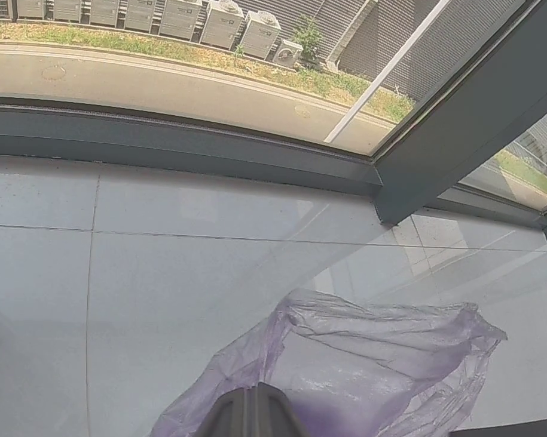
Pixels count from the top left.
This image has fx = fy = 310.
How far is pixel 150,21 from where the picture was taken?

~41.6 centimeters

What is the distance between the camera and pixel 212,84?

~55.0 centimeters

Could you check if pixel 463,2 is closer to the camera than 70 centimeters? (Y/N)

Y

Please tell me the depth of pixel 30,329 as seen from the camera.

~32.5 centimeters

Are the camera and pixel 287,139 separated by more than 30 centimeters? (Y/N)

Y

